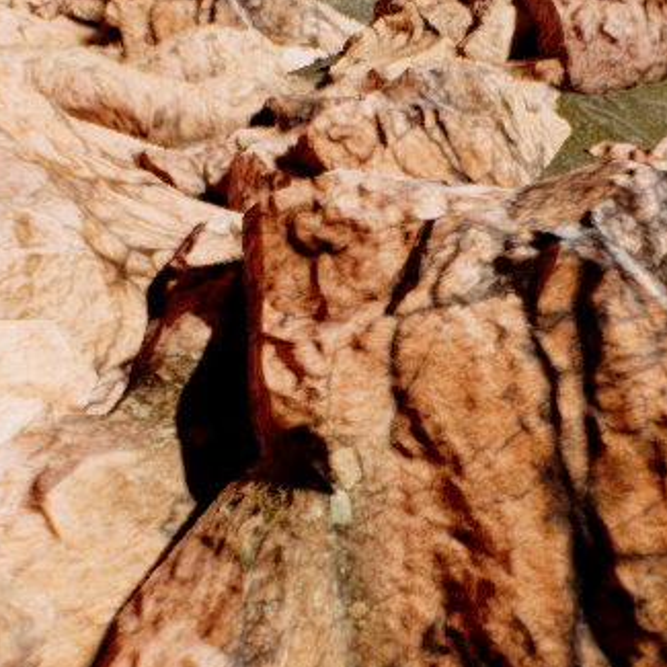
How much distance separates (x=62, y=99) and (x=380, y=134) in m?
9.07

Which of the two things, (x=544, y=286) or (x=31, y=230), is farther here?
(x=31, y=230)

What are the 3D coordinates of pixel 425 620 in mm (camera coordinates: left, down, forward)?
(-1263, 3859, 8620)

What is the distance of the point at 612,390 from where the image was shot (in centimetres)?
810

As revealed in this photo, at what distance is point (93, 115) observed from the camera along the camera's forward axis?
19.3 meters

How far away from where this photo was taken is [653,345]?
26.3 feet

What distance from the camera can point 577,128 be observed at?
18.1 meters

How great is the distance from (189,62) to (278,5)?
1918 cm

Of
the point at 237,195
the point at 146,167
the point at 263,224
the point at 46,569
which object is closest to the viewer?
the point at 46,569

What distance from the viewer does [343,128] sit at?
1600 cm

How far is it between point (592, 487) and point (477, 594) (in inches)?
82.3

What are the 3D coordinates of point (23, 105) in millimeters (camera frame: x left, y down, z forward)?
(7474, -5609, 17862)

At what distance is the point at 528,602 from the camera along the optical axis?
8137mm

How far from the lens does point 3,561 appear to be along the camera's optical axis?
9438 mm

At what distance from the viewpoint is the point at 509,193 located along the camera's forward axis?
11.4 m

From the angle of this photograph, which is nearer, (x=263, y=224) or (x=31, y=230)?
(x=263, y=224)

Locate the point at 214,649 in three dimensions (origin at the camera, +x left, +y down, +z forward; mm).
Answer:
(1360, 3759, 8018)

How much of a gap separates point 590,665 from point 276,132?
16229 millimetres

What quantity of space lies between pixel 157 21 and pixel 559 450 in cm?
3759

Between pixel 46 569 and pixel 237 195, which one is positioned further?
pixel 237 195

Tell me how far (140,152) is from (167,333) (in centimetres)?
828

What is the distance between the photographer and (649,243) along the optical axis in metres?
9.14

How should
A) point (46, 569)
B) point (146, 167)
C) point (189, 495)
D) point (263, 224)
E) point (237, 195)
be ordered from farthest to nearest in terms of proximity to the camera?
1. point (146, 167)
2. point (237, 195)
3. point (263, 224)
4. point (189, 495)
5. point (46, 569)
